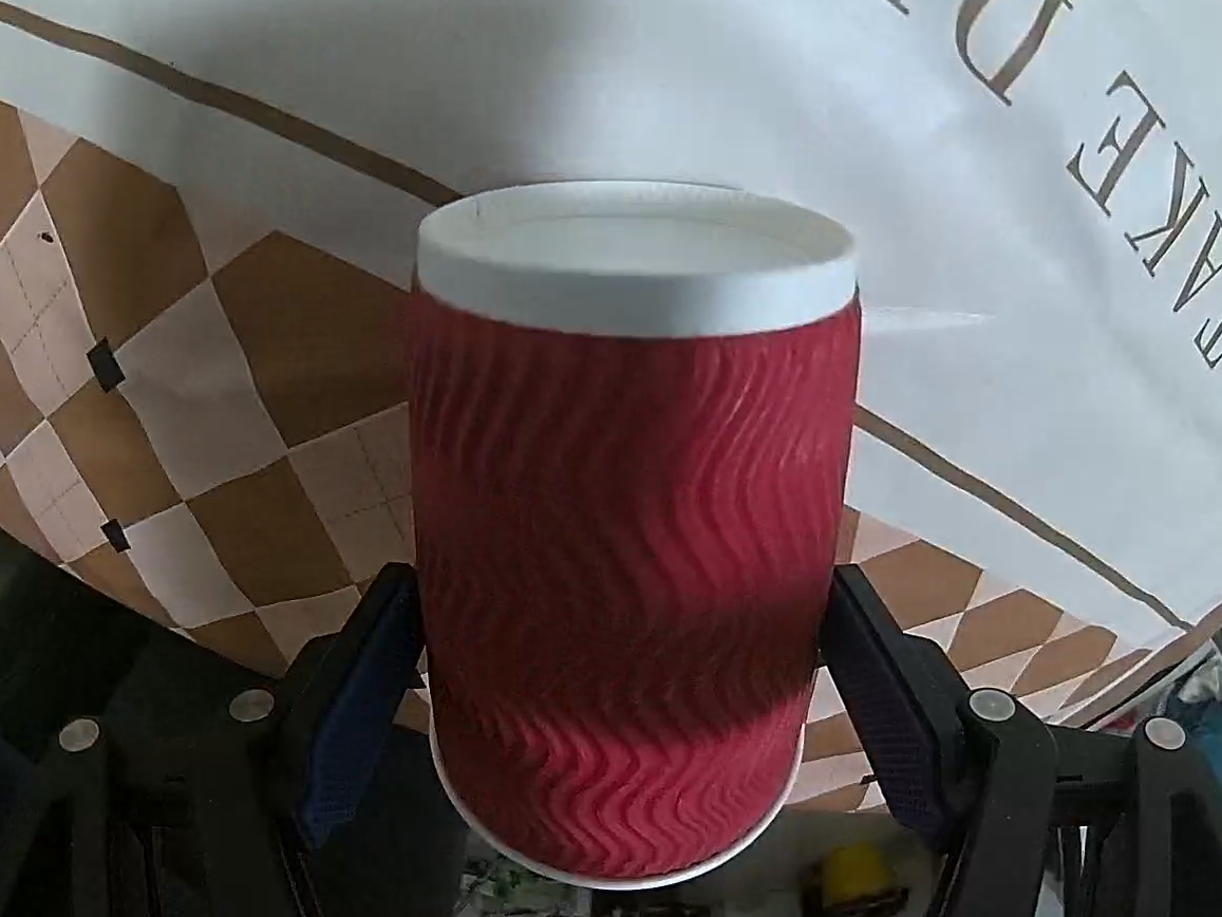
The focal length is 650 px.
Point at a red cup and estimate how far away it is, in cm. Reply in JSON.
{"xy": [636, 530], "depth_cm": 7.4}
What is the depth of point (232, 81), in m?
0.10
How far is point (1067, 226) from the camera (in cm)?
11.4
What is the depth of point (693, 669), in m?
0.08
